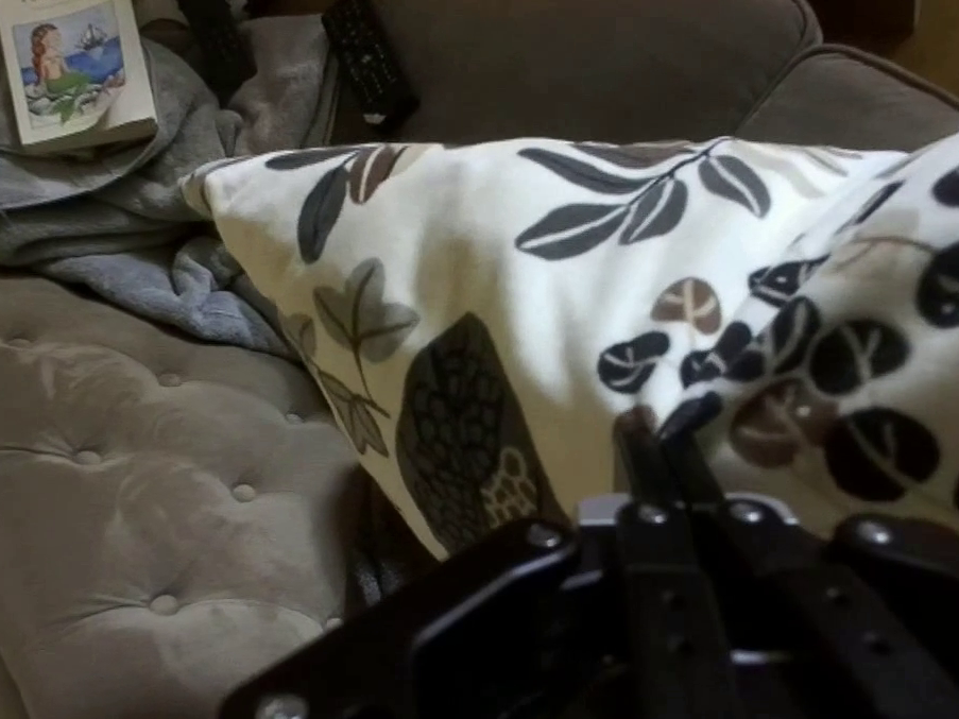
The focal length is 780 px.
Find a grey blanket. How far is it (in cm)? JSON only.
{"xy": [142, 254], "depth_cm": 85.9}
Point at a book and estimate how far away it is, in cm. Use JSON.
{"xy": [70, 74], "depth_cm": 78.8}
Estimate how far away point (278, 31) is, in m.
0.86
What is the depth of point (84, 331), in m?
0.77
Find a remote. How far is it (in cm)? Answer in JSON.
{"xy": [369, 63], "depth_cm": 78.7}
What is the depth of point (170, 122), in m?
0.82
